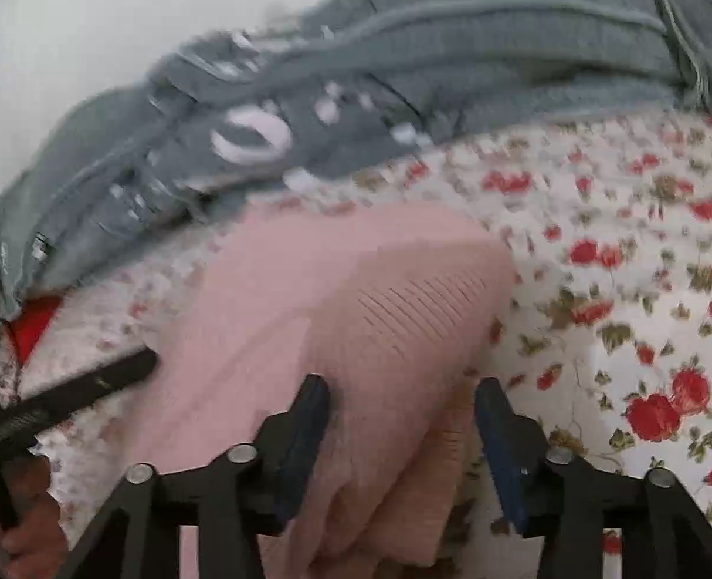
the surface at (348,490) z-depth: 97 mm.
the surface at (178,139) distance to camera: 381 mm.
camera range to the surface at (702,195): 150 mm.
